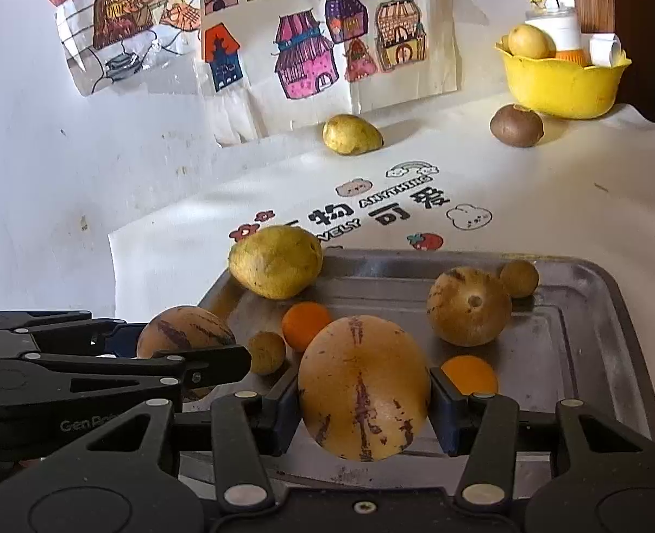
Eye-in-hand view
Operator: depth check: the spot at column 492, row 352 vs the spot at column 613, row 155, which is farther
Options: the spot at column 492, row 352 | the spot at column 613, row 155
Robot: the spot at column 613, row 155
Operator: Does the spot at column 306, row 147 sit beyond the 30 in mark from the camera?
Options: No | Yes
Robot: No
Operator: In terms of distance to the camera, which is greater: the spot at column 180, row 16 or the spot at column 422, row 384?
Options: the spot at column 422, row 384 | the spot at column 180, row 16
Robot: the spot at column 180, row 16
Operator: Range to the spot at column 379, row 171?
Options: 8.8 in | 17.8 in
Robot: 17.8 in
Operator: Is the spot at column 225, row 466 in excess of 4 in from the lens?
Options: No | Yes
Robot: No
